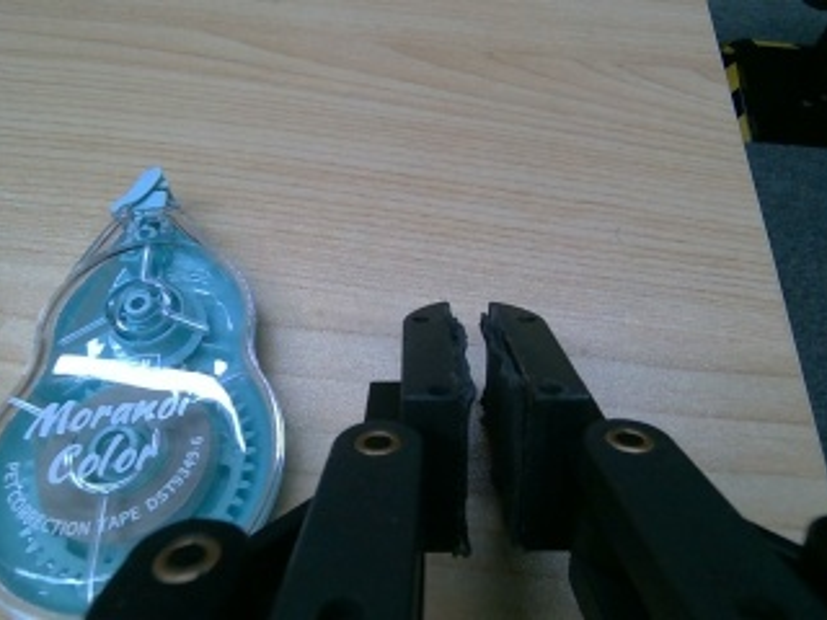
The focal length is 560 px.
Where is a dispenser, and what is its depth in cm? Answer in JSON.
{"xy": [125, 427], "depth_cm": 9.5}
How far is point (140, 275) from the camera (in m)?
0.116
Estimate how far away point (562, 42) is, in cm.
18.3
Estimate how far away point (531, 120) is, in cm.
16.2
